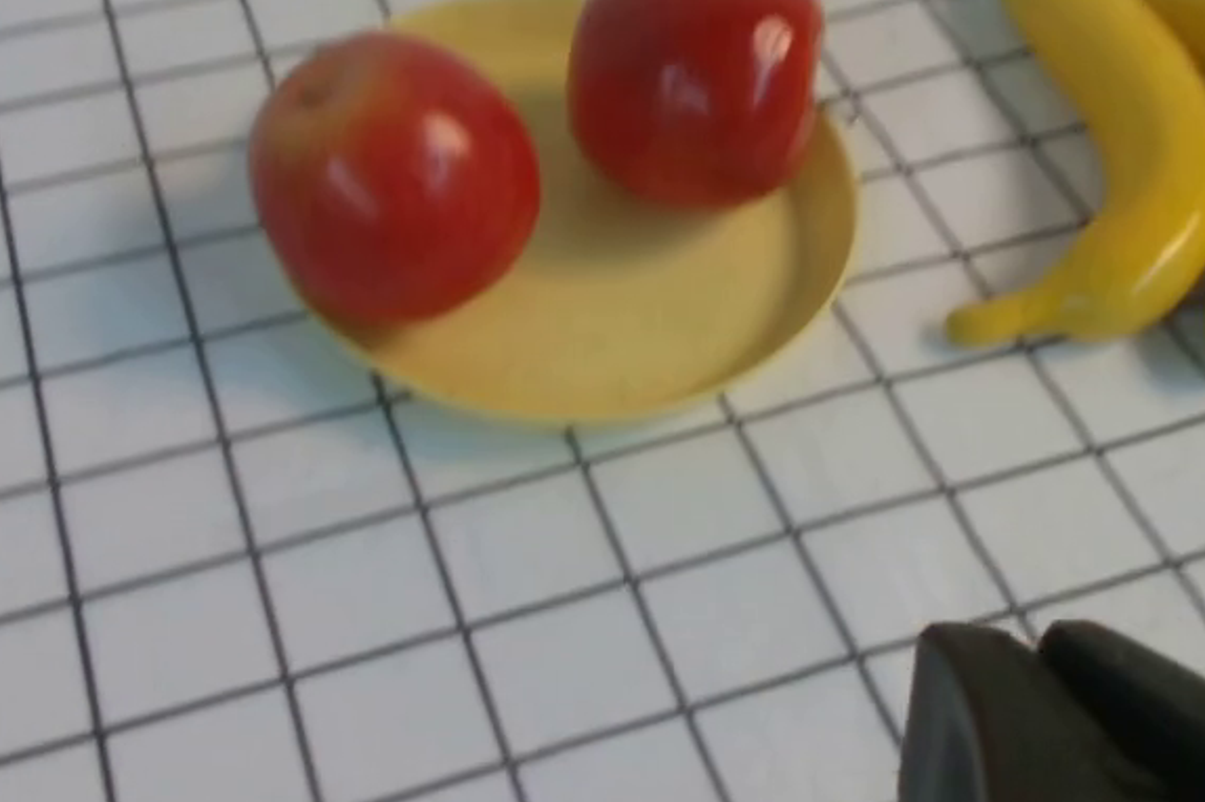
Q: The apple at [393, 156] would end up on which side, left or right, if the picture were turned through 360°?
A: left
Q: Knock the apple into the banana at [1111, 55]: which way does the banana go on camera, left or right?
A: right
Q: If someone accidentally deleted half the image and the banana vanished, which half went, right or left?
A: right
